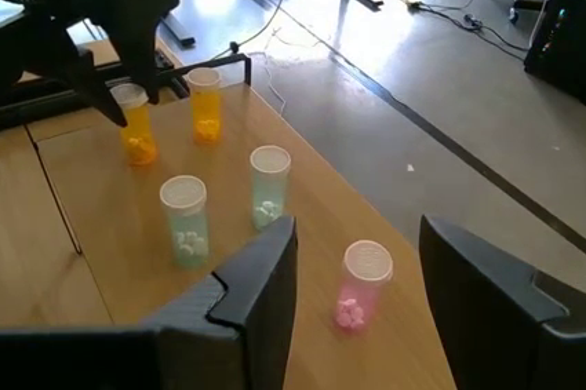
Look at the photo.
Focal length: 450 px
wrist view, fingers at the pink bottle seen at (355,280), up or down? Tell me briefly.
Answer:
Move down in the image.
How far is it, along the gripper's heading, from the fingertips to the pink bottle seen at (355,280)? Tell me briefly.
Answer:
Approximately 10.2 cm.
